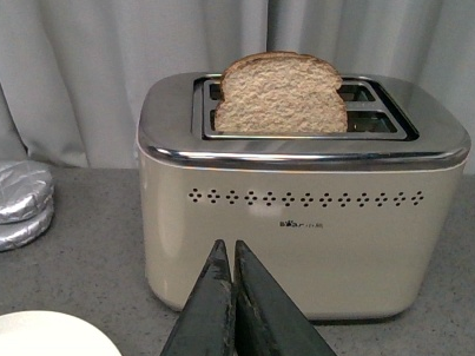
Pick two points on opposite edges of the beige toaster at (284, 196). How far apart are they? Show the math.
Physical size ≈ 23.3 cm
Edges: (140, 194), (451, 200)
Size in pixels = √((451 − 140)² + (200 − 194)²) = 311 px
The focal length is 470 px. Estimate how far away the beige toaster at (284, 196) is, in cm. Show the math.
Distance from the camera = focal length × physical size ÷ size in pixels = 470 × 23.3 ÷ 311 = 35.2 cm
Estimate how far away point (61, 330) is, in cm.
40.2
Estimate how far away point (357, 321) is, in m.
0.42
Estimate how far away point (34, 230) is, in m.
0.51
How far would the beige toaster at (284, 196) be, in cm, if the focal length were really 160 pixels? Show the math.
Distance from the camera = focal length × physical size ÷ size in pixels = 160 × 23.3 ÷ 311 = 12.0 cm
